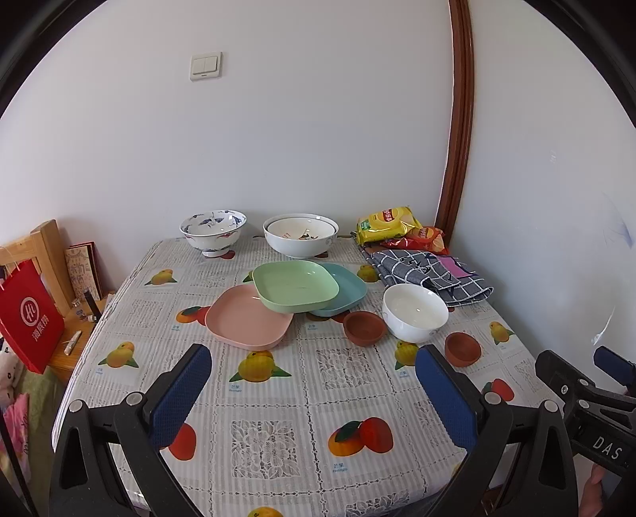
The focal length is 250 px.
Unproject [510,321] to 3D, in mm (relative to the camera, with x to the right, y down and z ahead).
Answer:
(568, 128, 532)

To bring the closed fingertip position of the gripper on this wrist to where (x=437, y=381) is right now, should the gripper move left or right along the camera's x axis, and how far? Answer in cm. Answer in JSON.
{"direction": "right", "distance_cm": 5.1}

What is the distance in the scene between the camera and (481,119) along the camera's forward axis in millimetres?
529

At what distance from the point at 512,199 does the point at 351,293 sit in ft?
1.799

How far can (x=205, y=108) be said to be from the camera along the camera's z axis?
0.505m

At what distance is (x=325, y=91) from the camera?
54.0cm

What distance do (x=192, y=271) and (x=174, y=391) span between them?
52.0 centimetres

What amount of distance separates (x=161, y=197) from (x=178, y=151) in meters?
0.151

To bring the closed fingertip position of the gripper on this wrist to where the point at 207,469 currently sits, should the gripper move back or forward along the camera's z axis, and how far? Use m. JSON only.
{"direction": "forward", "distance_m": 0.063}

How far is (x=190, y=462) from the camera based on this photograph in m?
0.196

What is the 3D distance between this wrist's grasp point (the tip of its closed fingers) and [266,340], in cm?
26.3

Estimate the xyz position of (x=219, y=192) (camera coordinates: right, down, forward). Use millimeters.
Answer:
(-277, -246, 647)

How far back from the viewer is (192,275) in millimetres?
517

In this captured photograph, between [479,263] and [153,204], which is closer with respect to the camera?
[153,204]

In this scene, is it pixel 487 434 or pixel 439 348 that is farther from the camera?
pixel 439 348

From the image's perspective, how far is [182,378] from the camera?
0.078m

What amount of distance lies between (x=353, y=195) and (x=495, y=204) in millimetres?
457

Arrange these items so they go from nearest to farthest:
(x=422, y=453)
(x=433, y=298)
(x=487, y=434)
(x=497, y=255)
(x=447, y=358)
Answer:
(x=487, y=434), (x=422, y=453), (x=447, y=358), (x=433, y=298), (x=497, y=255)

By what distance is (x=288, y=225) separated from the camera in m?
0.691

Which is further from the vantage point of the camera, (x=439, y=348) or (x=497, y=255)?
(x=497, y=255)

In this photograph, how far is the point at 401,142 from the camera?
65.3 cm

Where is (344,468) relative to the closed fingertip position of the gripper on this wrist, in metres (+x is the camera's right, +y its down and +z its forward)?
(0.035, 0.185, 0.085)

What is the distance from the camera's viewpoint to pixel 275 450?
0.756 feet

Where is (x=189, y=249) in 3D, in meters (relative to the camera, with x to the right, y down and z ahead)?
(-0.353, -0.077, 0.624)

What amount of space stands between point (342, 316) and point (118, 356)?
41.5cm

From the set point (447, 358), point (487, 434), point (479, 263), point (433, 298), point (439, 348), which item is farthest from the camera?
point (479, 263)

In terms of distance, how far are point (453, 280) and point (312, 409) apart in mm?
441
